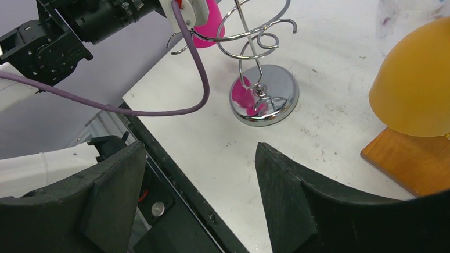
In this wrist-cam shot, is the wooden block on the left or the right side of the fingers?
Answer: right
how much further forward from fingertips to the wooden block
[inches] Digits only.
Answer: 4.1
